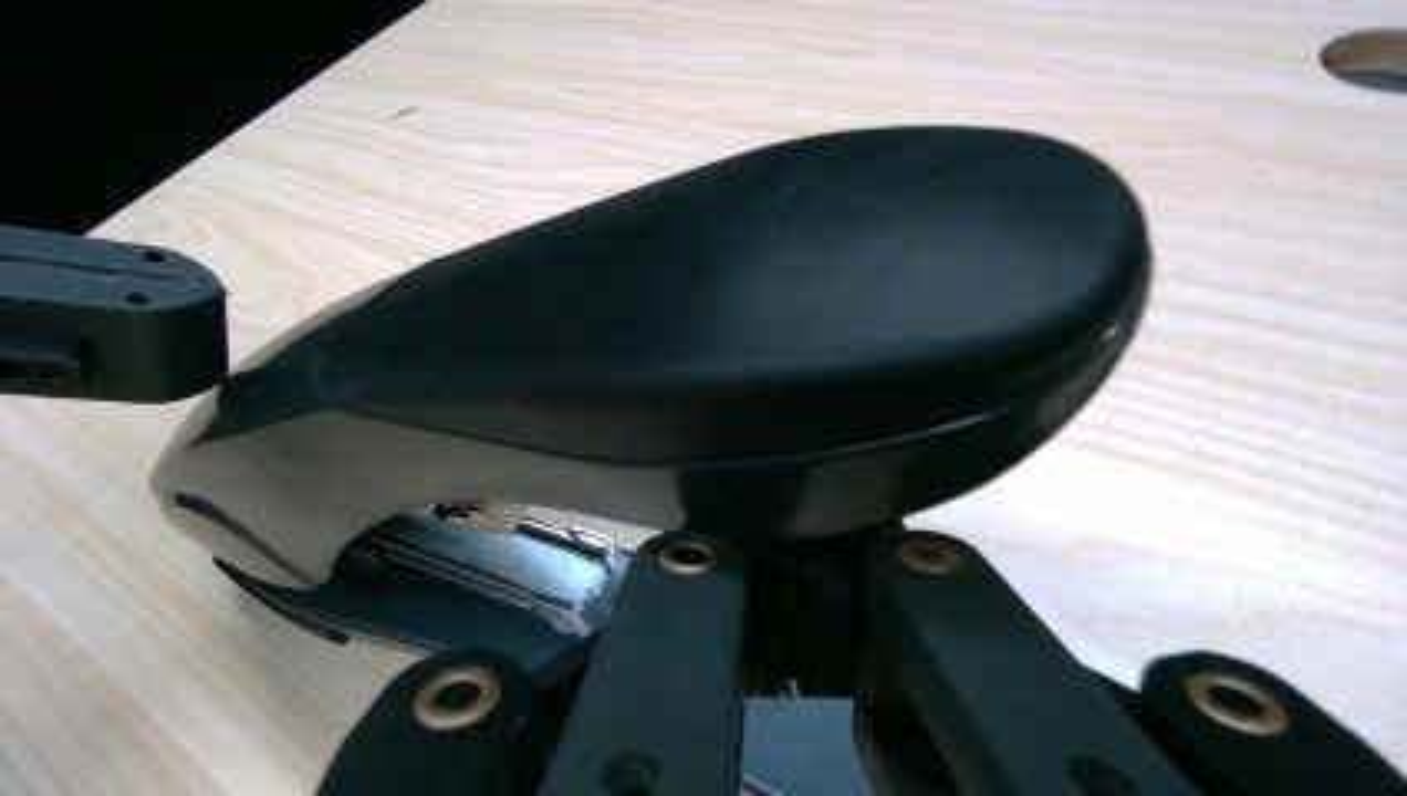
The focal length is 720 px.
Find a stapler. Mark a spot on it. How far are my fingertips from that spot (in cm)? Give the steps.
Where the fingertips would meet: pixel (759, 439), depth ≈ 11.2 cm
Stapler: pixel (754, 356), depth ≈ 6.7 cm
Forward = object depth - fingertip depth = 6.7 - 11.2 = -4.5 cm
Right of the fingertips ≈ -0.4 cm
Down from the fingertips ≈ -1.0 cm
Straight-line distance = √(forward² + right² + down²) = √((-4.5)² + (-0.4)² + (-1.0)²) = 4.6 cm
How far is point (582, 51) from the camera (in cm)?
41.5
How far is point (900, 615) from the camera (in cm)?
6.8
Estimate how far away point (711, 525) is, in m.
0.081
